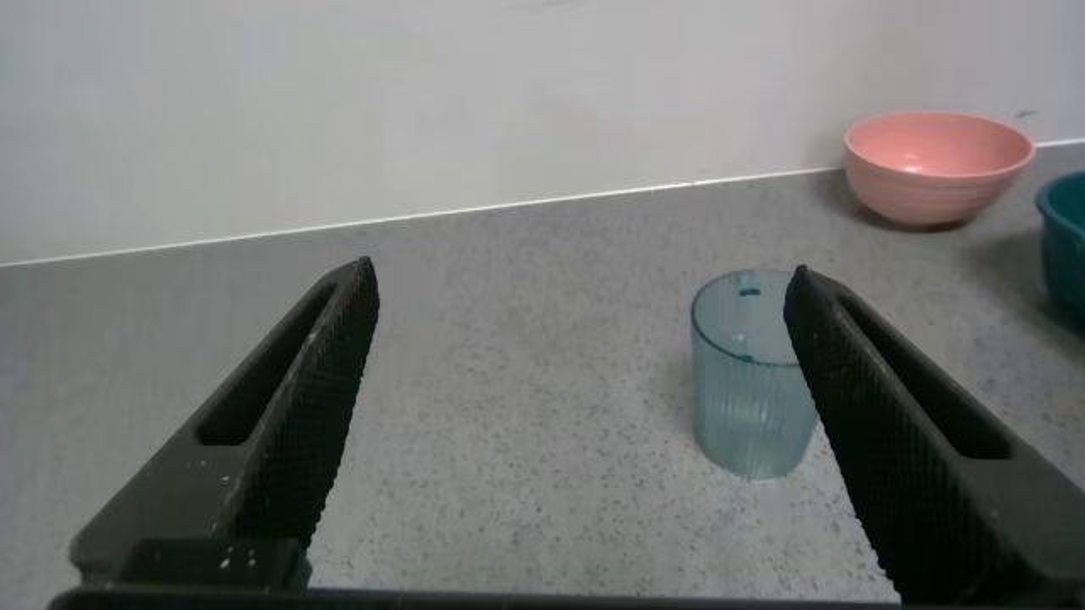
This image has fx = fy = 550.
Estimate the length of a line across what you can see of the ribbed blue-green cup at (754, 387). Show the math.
Actual span ≈ 12.8 cm
Edges: (750, 272), (758, 477)
Apparent span = √((758 − 750)² + (477 − 272)²) = 205 px
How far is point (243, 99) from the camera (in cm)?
62.2
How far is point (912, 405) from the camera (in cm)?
8.1
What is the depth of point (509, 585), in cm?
31.5
